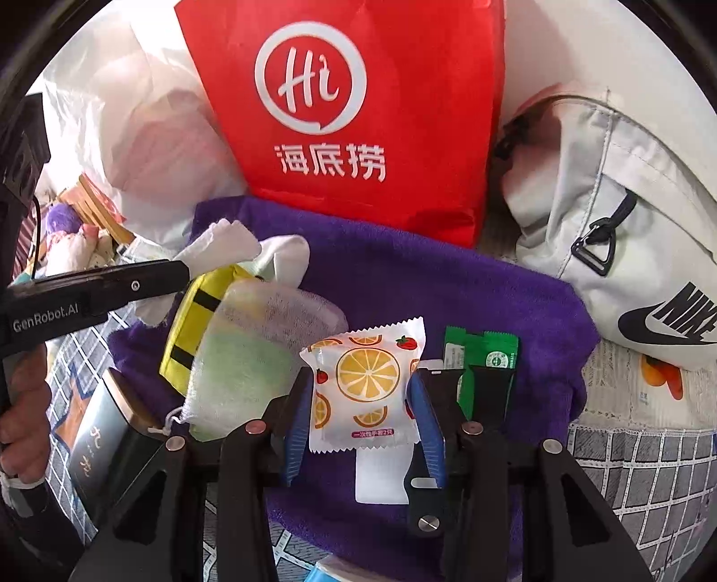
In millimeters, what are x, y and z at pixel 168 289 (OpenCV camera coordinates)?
(-110, -8, 127)

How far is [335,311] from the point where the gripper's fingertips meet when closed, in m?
0.071

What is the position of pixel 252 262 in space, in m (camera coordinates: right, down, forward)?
(-0.089, -0.034, 0.205)

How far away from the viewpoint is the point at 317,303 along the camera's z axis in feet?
0.599

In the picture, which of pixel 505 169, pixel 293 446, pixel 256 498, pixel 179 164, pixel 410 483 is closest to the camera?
pixel 256 498

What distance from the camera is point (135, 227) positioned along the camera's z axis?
23.6 centimetres

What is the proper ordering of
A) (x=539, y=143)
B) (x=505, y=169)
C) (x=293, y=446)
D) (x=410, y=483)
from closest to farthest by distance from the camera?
(x=293, y=446), (x=410, y=483), (x=539, y=143), (x=505, y=169)

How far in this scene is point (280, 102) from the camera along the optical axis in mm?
150

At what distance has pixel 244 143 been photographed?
0.650 ft

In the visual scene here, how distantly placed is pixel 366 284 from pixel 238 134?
0.177m

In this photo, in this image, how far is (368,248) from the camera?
0.218m

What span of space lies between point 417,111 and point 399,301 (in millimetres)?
135

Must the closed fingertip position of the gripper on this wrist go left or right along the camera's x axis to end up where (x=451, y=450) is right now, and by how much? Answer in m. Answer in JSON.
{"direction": "right", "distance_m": 0.023}

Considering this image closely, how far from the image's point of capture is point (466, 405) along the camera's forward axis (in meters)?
0.158

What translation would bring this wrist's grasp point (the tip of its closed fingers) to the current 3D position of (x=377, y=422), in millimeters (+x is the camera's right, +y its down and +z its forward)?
(5, 16, -14)

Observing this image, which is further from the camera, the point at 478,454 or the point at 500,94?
the point at 500,94

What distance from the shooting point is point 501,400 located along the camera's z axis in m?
0.155

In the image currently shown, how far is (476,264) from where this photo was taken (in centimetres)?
18.7

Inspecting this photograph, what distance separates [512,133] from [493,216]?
0.088 meters

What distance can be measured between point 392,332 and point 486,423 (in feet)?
0.285

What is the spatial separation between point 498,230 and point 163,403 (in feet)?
1.057

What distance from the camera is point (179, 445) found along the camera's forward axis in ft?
0.199

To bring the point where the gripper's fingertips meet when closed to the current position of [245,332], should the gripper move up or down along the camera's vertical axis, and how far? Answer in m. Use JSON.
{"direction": "up", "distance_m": 0.019}

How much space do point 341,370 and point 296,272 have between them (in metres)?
0.114

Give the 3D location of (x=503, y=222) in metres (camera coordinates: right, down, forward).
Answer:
(0.137, -0.081, 0.238)

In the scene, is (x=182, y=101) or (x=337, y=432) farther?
(x=182, y=101)

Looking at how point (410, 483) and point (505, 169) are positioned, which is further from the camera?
point (505, 169)
